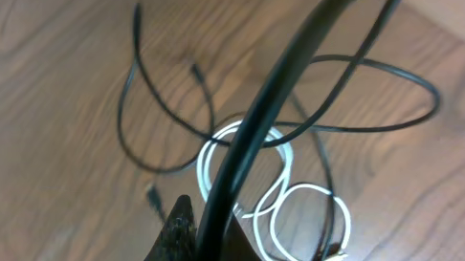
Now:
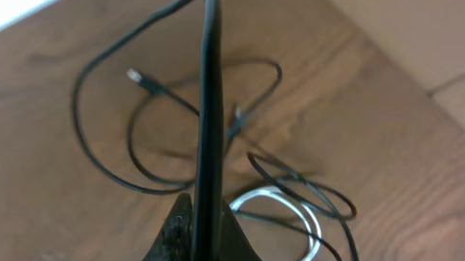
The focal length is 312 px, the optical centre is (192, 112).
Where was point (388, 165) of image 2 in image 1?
[352, 73]
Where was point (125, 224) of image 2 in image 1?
[117, 190]
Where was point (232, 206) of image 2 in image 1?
[208, 150]
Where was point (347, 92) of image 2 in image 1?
[301, 8]
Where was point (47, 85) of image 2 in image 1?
[9, 82]
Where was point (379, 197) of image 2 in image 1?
[346, 107]
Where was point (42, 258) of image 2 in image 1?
[54, 236]
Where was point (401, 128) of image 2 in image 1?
[361, 32]
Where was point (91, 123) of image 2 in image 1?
[60, 108]
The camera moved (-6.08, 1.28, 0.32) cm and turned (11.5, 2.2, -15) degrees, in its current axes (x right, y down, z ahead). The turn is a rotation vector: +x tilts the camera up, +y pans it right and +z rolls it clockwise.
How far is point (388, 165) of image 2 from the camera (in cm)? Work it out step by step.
Same point in image 1: (352, 73)
Lens distortion: small
Without the rotation = (352, 73) rotated by (-11.5, -2.2, 15) degrees = (335, 176)
Disparity in x = 335 - 388 = -53 px
Pixels from centre = 335 - 192 = 143 px
Depth = (focal length * move right - pixels from centre * move ahead) / disparity = (312 * (-6.08) - 143 * 0.32) / (-53) = (-1896.96 - 45.76) / (-53) = -1942.72 / (-53) = 36.7 cm
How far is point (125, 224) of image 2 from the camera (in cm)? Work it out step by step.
Same point in image 1: (117, 190)
Lens distortion: small
Without the rotation = (117, 190) rotated by (-11.5, -2.2, 15) degrees = (71, 235)
Disparity in x = 71 - 125 = -54 px
Pixels from centre = 71 - 192 = -121 px
Depth = (focal length * move right - pixels from centre * move ahead) / disparity = (312 * (-6.08) - (-121) * 0.32) / (-54) = (-1896.96 - (-38.72)) / (-54) = -1858.24 / (-54) = 34.4 cm
